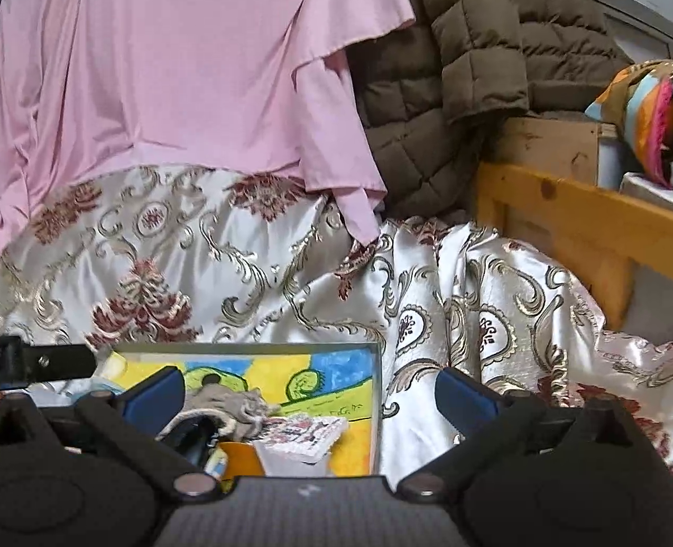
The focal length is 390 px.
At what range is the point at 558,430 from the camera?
80 millimetres

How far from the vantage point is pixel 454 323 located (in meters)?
0.36

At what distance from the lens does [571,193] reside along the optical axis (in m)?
0.38

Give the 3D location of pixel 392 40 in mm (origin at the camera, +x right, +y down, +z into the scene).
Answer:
(101, -399, 588)

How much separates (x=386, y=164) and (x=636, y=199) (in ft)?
1.37

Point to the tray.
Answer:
[377,400]

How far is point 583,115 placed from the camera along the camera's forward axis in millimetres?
424

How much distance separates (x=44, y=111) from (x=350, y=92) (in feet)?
2.66

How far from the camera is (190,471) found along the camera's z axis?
0.06 meters

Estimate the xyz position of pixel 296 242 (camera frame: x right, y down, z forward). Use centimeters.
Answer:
(-5.7, -4.5, 56.3)

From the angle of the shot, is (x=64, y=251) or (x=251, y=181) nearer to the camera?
(x=64, y=251)

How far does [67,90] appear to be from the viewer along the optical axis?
2.544ft

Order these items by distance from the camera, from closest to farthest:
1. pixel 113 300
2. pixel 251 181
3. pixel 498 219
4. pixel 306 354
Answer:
pixel 306 354 < pixel 113 300 < pixel 498 219 < pixel 251 181

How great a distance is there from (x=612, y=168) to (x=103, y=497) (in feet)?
1.66

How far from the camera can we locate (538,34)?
0.51 m

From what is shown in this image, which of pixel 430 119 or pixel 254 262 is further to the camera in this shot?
pixel 430 119

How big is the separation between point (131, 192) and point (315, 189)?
0.32 m

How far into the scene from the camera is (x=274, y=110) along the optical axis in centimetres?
87.0
